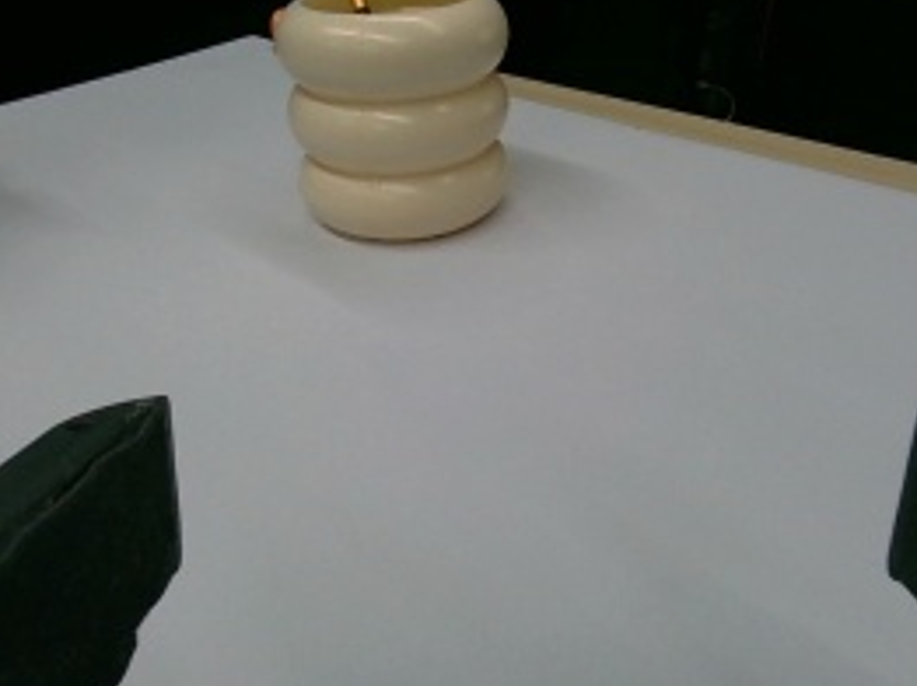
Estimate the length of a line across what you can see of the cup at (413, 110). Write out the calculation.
Real span ≈ 9.6 cm
Opposite edges: (288, 110), (505, 110)
Span in the image = 505 - 288 = 217 px
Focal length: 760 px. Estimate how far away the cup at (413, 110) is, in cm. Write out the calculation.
Depth = focal length · real span / span in the image = 760 · 9.6 / 217 = 33.6 cm
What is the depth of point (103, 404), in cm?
26.7
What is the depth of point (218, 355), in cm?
28.8
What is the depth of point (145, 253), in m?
0.358
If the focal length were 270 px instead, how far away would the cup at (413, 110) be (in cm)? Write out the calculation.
Depth = focal length · real span / span in the image = 270 · 9.6 / 217 = 11.9 cm
